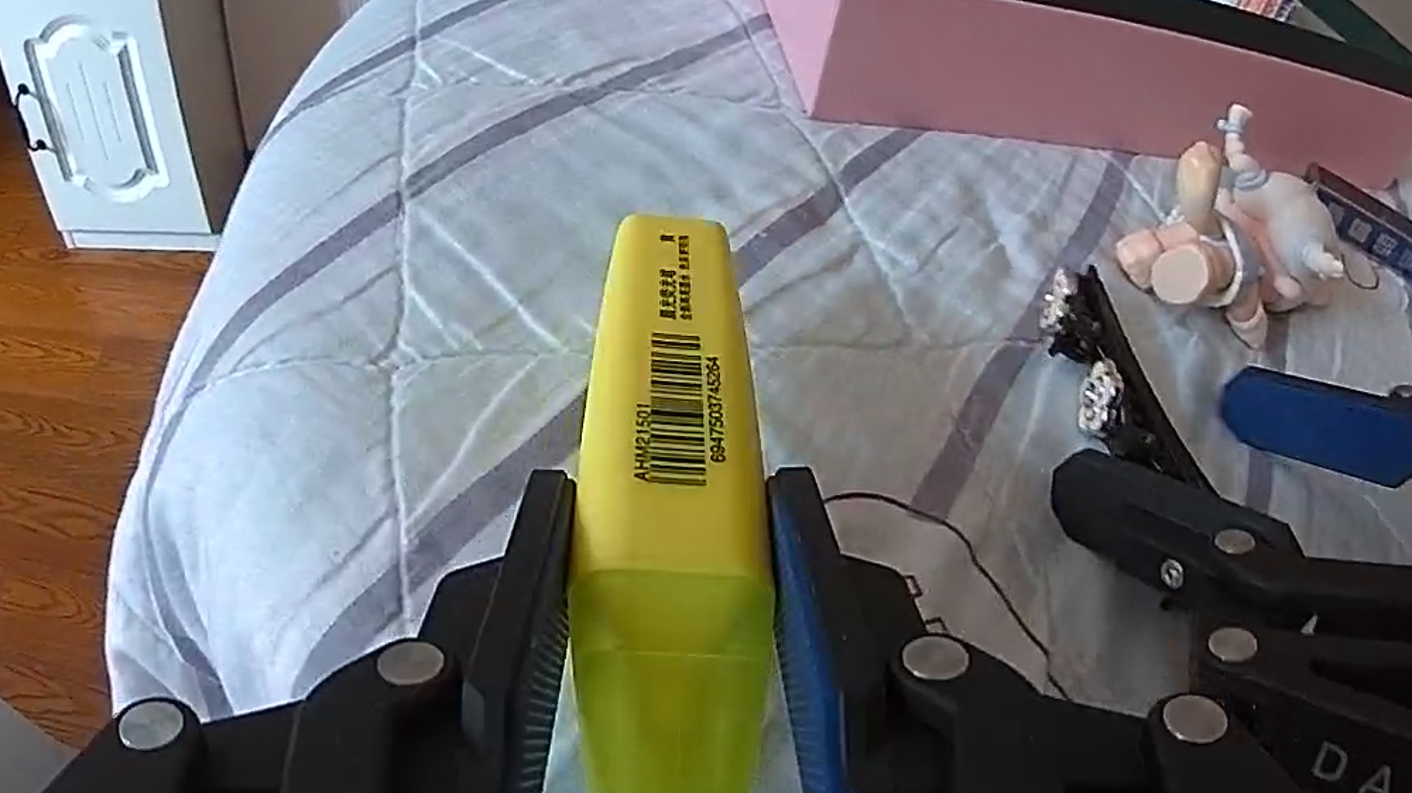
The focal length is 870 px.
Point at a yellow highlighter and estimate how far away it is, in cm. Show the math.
Position in the image: (672, 474)
Endpoints: (572, 522), (770, 522)
Size in pixels = 770 - 572 = 198 px
True size: about 2.5 cm
Distance = focal length * true size / size in pixels = 870 * 2.5 / 198 = 11.0 cm
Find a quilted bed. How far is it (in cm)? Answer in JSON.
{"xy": [429, 249], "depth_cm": 18.0}
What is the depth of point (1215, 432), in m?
0.168
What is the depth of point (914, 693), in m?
0.073
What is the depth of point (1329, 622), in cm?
9.0
